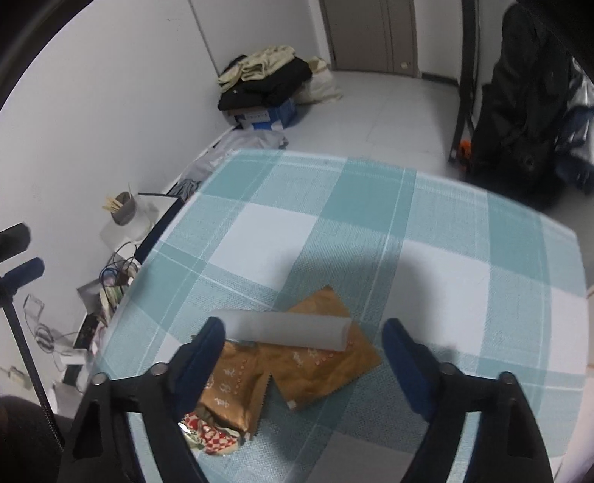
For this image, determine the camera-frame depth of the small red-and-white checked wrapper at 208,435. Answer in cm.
about 10 cm
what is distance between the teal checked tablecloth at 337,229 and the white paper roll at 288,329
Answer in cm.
about 9 cm
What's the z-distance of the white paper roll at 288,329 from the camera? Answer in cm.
about 13 cm
